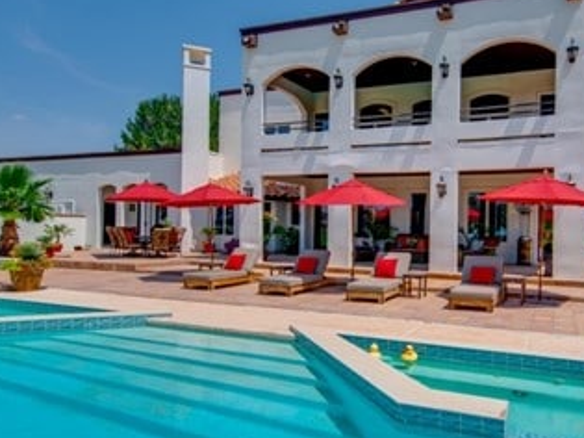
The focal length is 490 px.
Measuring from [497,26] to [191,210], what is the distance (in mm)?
16088

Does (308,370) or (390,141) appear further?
(390,141)

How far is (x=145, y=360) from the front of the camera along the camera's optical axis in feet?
28.7

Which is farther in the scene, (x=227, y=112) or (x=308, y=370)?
(x=227, y=112)

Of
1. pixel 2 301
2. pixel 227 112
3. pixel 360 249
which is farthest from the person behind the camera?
pixel 227 112

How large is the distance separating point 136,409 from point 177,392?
0.63m

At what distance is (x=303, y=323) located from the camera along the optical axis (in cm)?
966

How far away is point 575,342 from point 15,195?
2243 centimetres

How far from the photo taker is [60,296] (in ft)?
45.8

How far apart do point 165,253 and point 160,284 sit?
7667 millimetres

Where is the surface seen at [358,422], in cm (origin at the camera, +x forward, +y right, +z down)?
(586, 83, 244)

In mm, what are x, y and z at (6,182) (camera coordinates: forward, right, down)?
(23105, -11707, -1512)

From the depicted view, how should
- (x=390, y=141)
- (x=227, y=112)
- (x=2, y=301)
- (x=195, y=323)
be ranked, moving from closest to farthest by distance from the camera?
(x=195, y=323)
(x=2, y=301)
(x=390, y=141)
(x=227, y=112)

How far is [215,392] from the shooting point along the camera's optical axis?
23.5ft

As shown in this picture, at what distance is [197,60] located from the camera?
944 inches

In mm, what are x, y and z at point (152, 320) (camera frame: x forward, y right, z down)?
(10814, -2764, 2089)

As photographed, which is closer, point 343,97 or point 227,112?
point 343,97

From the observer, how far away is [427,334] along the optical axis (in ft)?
27.7

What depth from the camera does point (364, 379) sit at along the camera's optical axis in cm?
628

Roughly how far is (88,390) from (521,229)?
17.4 m

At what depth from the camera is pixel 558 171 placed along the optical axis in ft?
45.8

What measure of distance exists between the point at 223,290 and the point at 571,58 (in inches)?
485

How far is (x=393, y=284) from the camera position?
1214cm
